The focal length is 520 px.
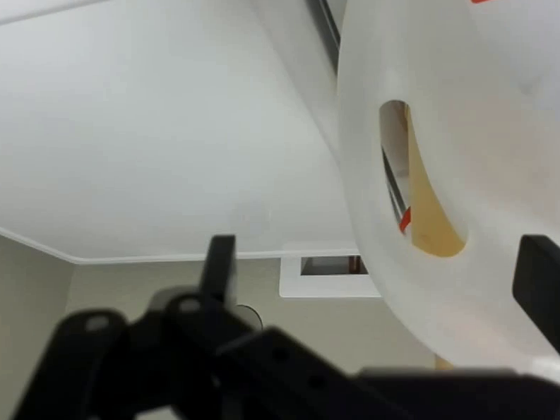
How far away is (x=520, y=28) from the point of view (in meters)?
0.25

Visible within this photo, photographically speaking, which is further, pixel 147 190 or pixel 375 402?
pixel 147 190

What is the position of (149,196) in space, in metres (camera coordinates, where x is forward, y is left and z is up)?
(0.723, 0.183, 0.019)

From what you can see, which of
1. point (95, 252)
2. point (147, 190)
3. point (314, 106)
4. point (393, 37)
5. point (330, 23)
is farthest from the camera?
point (95, 252)

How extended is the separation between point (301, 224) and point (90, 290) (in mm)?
638

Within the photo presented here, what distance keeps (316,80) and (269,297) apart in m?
0.70

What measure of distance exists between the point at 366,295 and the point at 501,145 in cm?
79.5

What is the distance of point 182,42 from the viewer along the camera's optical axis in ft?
1.30

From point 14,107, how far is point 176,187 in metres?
0.23

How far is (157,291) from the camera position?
1146 mm

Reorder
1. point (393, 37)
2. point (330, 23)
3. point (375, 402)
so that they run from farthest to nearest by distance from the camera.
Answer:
1. point (330, 23)
2. point (393, 37)
3. point (375, 402)

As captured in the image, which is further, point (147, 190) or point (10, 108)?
point (147, 190)

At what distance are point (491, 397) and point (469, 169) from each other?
177mm

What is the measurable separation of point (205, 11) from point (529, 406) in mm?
338

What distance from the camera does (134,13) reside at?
364 mm

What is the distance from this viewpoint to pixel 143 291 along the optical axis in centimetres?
116.1

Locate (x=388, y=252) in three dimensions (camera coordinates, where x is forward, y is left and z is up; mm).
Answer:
(287, -60, -23)

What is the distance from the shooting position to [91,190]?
705mm

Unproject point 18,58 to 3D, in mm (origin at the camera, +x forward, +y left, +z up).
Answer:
(424, 217, 125)

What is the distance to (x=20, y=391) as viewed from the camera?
1.05m

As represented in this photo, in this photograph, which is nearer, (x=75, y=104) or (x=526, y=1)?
(x=526, y=1)

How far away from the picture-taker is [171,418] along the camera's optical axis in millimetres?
1082

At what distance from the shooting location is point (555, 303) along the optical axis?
13.8 centimetres
